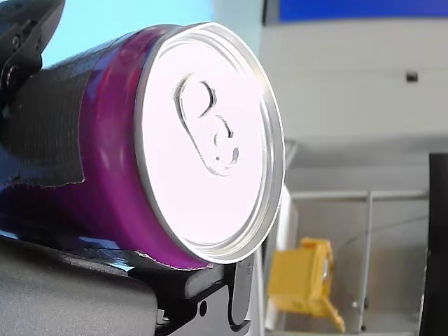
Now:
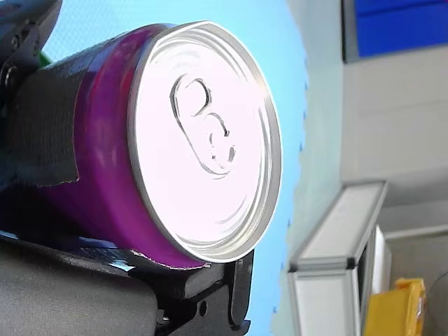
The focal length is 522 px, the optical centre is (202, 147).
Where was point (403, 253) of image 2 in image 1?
[310, 214]
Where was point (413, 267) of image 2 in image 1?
[320, 229]
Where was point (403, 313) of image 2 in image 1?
[309, 272]
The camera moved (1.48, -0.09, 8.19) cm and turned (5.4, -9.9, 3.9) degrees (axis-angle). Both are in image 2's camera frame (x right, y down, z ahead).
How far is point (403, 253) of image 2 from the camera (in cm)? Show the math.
In image 1: (310, 214)
Lens distortion: too large to triangulate
Depth ~ 176.2 cm
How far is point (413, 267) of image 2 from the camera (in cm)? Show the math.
In image 1: (320, 229)
Lens distortion: too large to triangulate
Depth ~ 170.8 cm
